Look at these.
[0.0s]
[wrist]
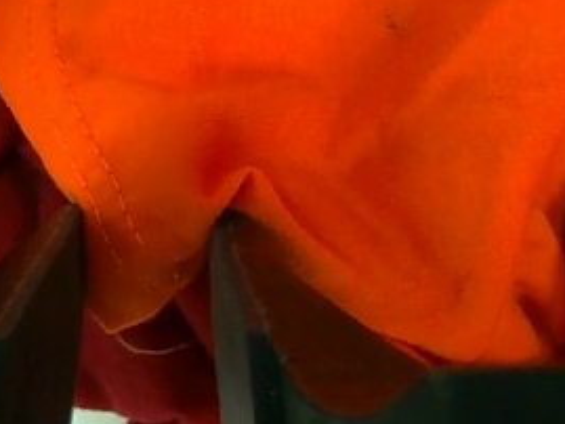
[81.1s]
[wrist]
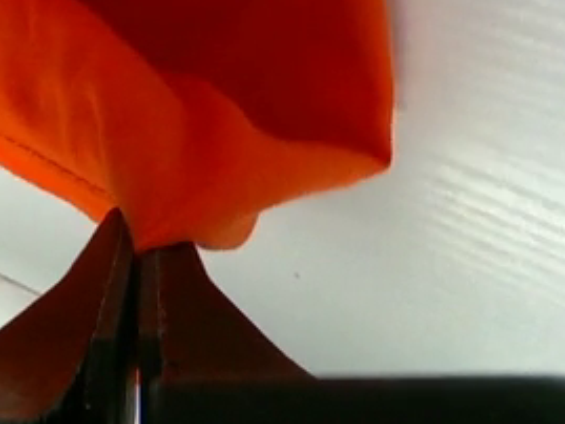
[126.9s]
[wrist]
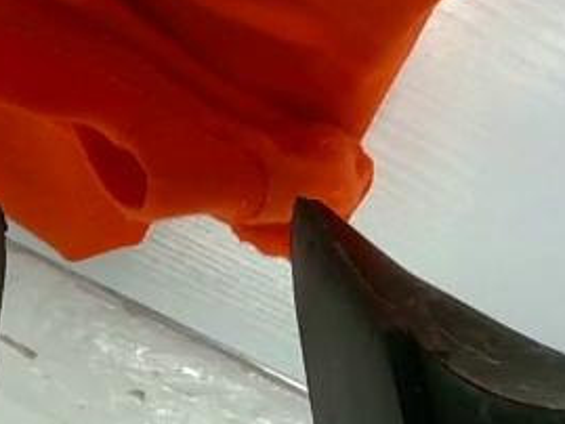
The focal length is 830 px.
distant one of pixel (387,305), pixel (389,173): pixel (389,173)
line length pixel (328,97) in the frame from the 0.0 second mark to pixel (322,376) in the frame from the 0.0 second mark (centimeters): 7.0
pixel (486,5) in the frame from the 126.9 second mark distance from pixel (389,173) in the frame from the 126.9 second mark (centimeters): 5.4
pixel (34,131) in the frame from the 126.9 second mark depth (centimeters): 20.3
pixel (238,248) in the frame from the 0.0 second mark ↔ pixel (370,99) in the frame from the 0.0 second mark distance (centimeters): 3.8
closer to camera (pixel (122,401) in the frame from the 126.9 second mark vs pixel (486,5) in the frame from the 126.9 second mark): pixel (486,5) in the frame from the 126.9 second mark
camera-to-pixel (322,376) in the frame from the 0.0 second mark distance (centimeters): 7.8
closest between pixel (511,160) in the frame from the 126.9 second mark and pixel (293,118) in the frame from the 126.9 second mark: pixel (293,118) in the frame from the 126.9 second mark
